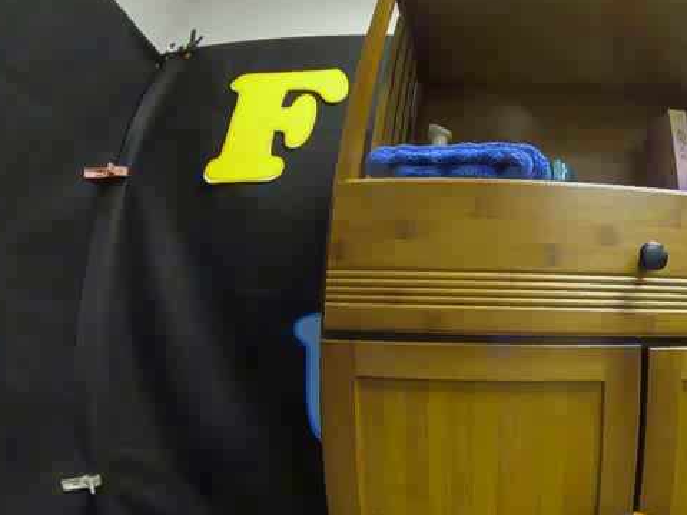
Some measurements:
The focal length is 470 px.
Between point (379, 112) and point (434, 411), which is nearer the lens?
[1] point (434, 411)
[2] point (379, 112)
=> [1] point (434, 411)
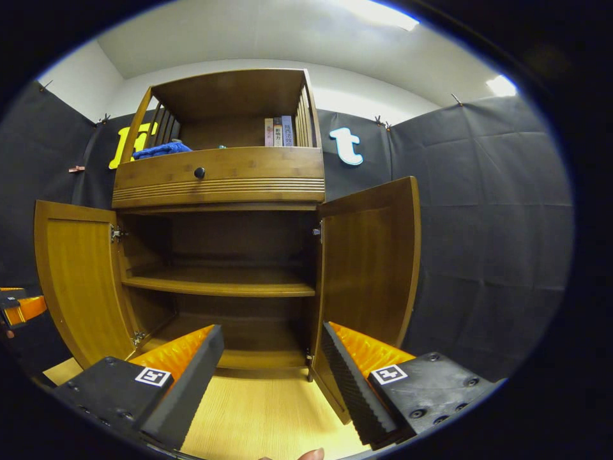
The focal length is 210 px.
Between point (135, 227) and point (385, 124), which is nearer the lens?
[1] point (385, 124)
[2] point (135, 227)
=> [2] point (135, 227)
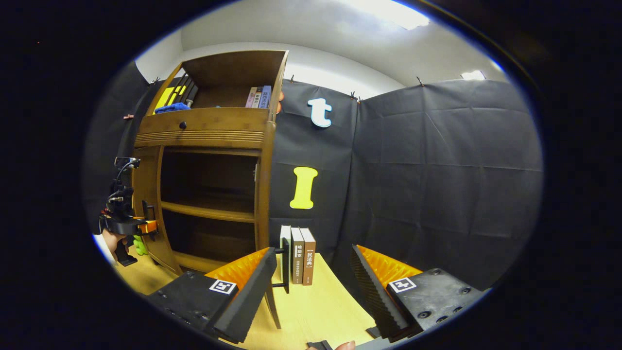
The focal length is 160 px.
Between point (418, 190) and point (339, 87), which is nearer the lens?
[1] point (339, 87)
[2] point (418, 190)
=> [2] point (418, 190)
